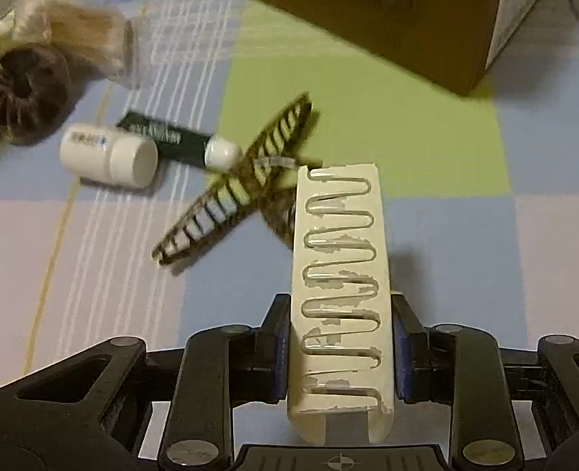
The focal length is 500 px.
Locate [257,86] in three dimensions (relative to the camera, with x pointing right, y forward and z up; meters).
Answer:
(-0.019, 0.273, 0.082)

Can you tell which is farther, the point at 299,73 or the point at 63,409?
the point at 299,73

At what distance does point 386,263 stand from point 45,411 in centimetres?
9.1

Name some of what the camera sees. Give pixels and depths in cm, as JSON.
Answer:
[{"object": "checked tablecloth", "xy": [477, 232], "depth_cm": 21.7}, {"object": "white pill bottle", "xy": [109, 158], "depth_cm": 23.3}, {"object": "green tube", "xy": [166, 134], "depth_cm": 24.8}]

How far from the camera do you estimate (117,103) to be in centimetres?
28.2

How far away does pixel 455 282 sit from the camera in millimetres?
208

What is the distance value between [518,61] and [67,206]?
0.27 meters

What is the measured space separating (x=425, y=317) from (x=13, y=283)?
0.662ft

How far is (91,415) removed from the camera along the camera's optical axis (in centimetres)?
6.7

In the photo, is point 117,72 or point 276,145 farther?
point 117,72

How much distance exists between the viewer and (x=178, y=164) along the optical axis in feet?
0.83

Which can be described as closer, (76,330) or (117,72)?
(76,330)

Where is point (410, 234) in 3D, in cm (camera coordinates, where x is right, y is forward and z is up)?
(5.4, 22.1, 0.0)

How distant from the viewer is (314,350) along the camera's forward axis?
0.396 feet

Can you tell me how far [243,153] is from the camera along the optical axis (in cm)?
24.2

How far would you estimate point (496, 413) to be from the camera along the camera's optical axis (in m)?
0.07

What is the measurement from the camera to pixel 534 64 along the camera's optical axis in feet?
0.84

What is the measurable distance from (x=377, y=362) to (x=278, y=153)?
0.14 meters
